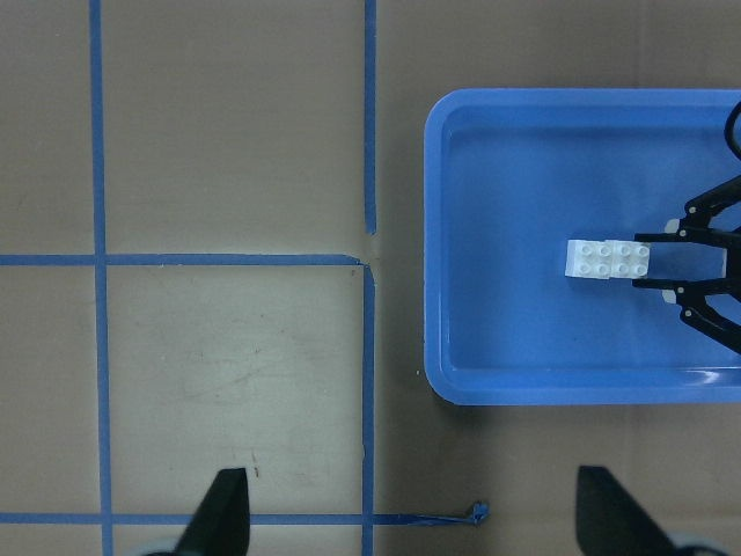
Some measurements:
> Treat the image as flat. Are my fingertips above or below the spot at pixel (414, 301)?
below
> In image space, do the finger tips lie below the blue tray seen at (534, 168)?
yes
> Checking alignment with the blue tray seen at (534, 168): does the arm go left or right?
right
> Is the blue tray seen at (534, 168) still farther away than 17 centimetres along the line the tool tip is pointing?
yes
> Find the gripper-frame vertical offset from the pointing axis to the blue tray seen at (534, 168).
12.0 centimetres up
